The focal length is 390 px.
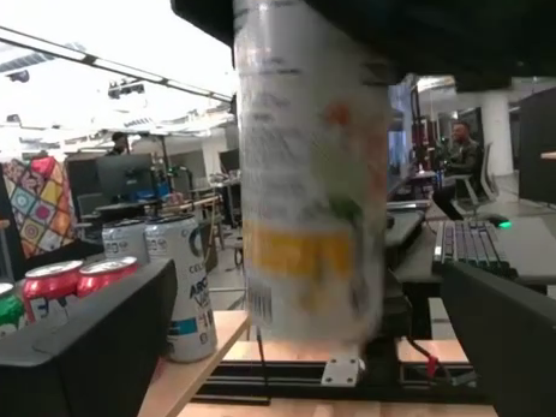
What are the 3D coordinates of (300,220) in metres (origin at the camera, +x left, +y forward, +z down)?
(-0.008, 0.129, 0.004)

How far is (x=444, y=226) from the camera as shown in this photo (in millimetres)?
1128

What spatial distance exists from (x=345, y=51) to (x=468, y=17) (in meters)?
0.039

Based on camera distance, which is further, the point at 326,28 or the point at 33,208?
the point at 33,208

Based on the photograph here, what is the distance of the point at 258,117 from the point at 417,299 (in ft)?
2.662

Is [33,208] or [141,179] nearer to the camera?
[141,179]

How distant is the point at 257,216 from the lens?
0.136 metres

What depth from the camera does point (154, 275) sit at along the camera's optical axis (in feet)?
0.302

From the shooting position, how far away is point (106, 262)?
1.297ft

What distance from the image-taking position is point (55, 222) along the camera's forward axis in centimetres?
553.8

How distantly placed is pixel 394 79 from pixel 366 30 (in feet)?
0.082

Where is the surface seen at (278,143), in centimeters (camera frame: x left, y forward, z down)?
(0.0, 12.6, -2.1)

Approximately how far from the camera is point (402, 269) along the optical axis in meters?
0.889

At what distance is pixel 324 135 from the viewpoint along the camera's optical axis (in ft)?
0.403

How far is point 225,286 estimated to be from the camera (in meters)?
3.756

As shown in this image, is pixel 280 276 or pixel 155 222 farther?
pixel 155 222

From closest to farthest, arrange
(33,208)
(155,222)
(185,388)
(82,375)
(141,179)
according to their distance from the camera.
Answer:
1. (82,375)
2. (185,388)
3. (155,222)
4. (141,179)
5. (33,208)

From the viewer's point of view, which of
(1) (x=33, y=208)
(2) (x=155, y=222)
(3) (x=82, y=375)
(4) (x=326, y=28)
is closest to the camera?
(3) (x=82, y=375)

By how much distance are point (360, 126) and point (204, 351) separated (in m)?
0.359

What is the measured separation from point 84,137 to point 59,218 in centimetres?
126.1

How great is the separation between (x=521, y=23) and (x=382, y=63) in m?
0.042

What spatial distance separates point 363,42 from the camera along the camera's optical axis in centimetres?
11.8

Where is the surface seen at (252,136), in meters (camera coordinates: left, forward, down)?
(0.009, 0.131, -0.024)
